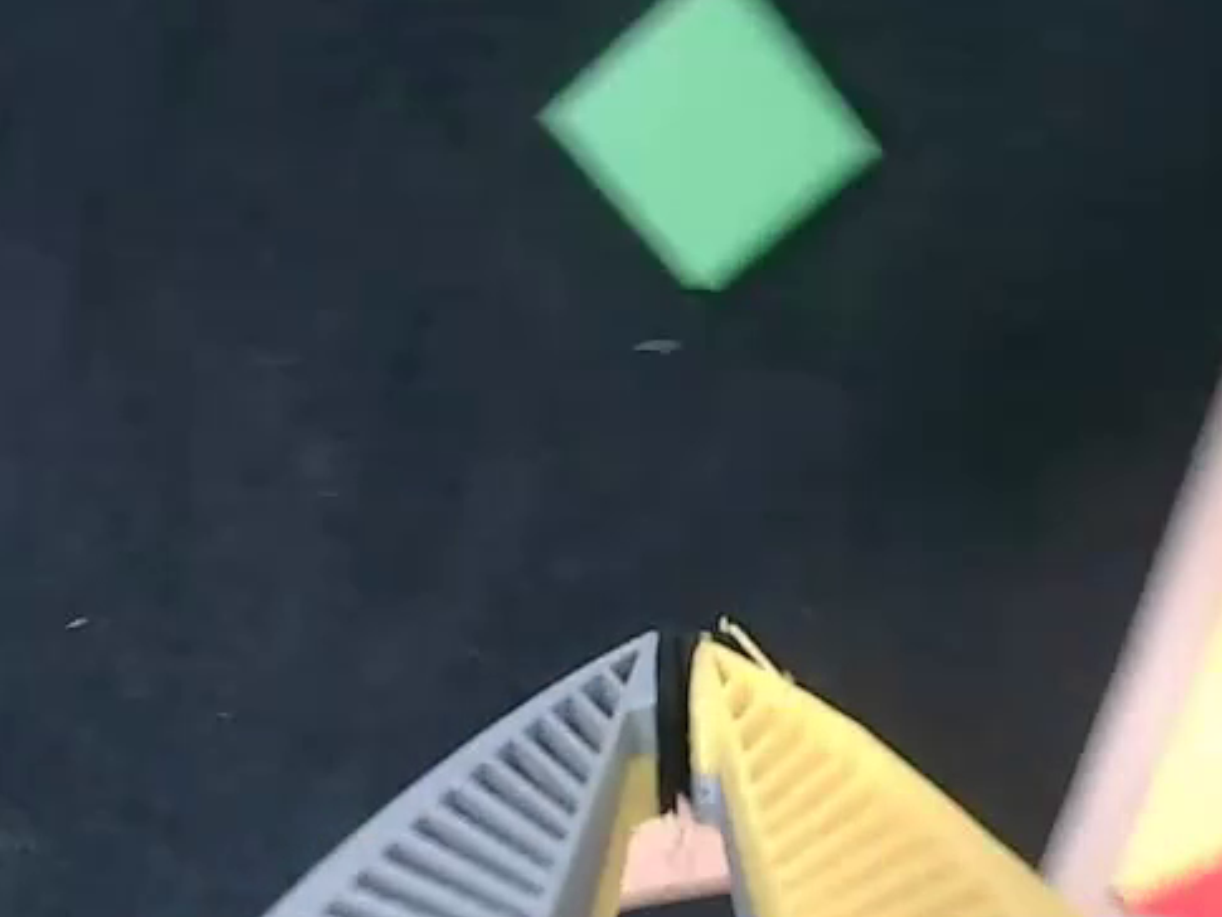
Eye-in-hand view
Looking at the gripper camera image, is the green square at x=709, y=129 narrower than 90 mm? Yes
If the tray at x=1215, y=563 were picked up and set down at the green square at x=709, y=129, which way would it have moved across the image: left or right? Left
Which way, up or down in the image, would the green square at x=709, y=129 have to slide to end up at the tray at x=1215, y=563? Down
